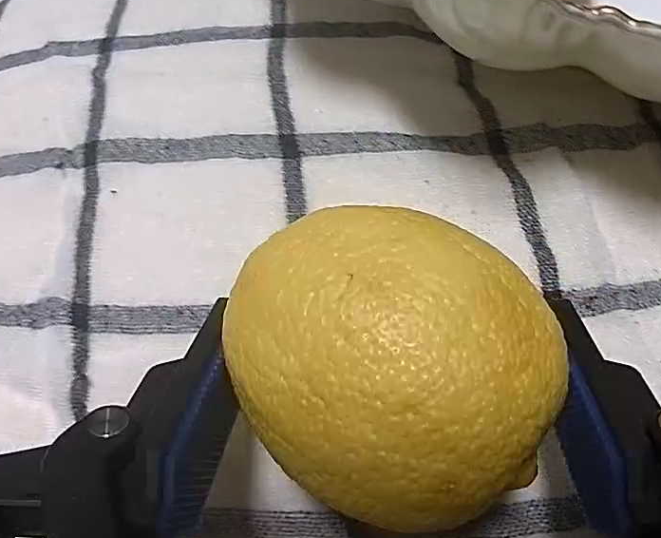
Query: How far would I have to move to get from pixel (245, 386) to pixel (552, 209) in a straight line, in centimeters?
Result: 10.2 cm
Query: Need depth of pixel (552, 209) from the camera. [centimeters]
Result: 15.2 cm
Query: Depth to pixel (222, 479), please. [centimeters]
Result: 12.5 cm
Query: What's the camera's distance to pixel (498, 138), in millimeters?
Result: 164 mm
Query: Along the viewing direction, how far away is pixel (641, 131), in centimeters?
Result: 16.2 cm
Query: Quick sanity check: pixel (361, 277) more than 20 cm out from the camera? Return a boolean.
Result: False
